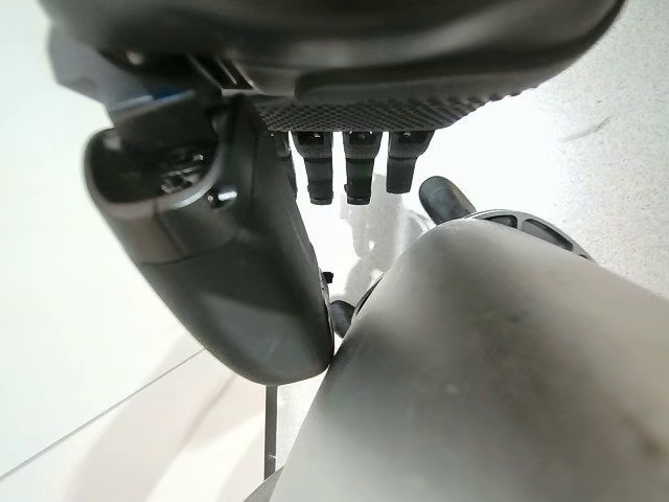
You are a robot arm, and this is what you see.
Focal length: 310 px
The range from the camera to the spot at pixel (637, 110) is 535 mm.
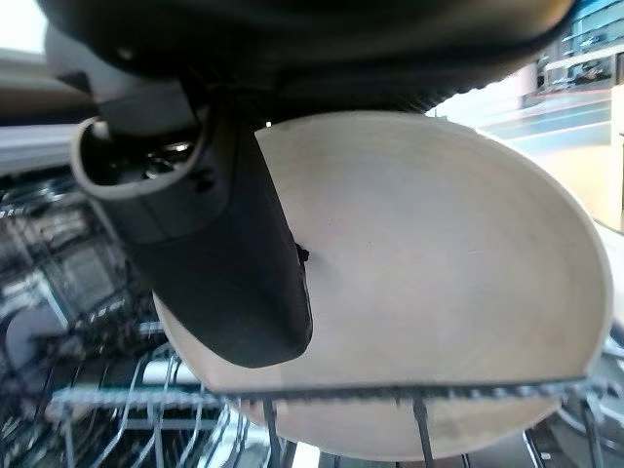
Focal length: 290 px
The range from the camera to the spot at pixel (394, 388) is 143 mm.
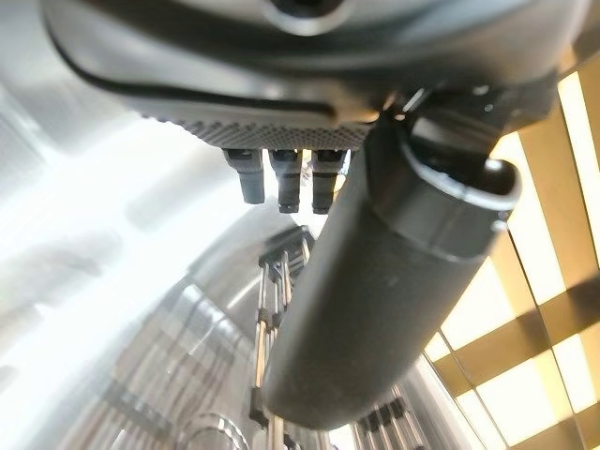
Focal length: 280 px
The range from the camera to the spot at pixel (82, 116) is 333 mm.
